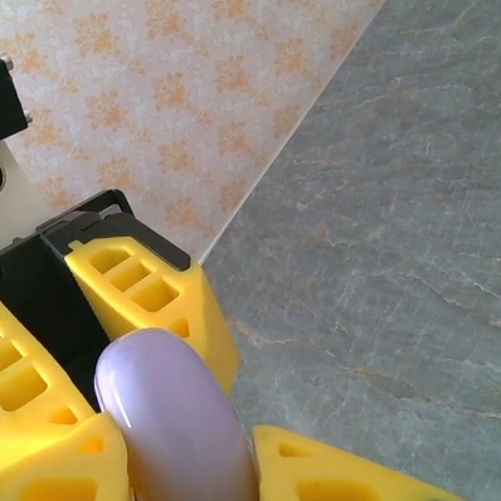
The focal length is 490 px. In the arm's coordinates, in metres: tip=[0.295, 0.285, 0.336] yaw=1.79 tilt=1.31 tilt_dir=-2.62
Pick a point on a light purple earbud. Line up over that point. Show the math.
Light purple earbud: at (191, 471)
Going straight down, the gripper lands at: (200, 447)
Gap right in the image ≈ 0.009 m
Gap up in the image ≈ -0.009 m
Image right, in the arm's axes = (cos(yaw), sin(yaw)) = (cos(1.79), sin(1.79)) = (-0.217, 0.976)
Image up, in the arm's axes = (-sin(yaw), cos(yaw)) = (-0.976, -0.217)
Move = gap right × image right + gap up × image up = 0.009 × (-0.217, 0.976) + (-0.009) × (-0.976, -0.217) = (0.007, 0.011) m
Goal = tip + move = (0.295, 0.285) + (0.007, 0.011) = (0.302, 0.296) m
Distance to move = √(0.007² + 0.011²) = 0.013 m
Lined up to begin with (within 0.02 m)? 0.013 < 0.02, so yes
